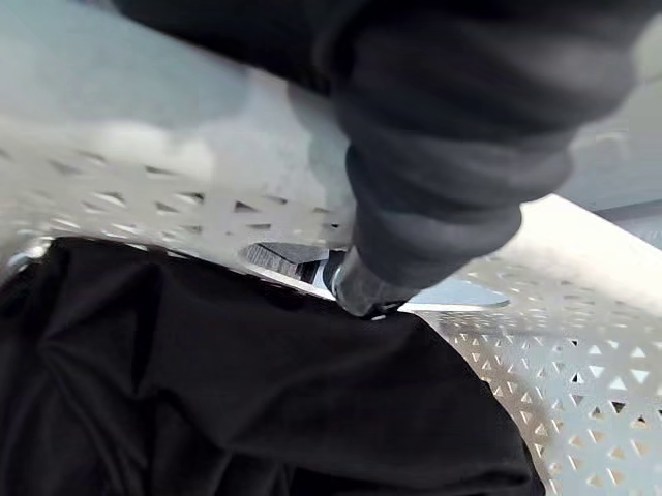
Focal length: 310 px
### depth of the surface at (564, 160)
5.7 centimeters.

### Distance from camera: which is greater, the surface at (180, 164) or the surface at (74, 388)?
The surface at (74, 388).

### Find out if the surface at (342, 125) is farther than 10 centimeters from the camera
No.

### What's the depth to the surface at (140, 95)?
6.0 centimeters.

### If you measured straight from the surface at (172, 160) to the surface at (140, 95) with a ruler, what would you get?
1.3 centimeters.

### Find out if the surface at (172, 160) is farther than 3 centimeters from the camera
Yes.

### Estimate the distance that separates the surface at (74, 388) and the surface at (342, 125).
14.9 centimeters.

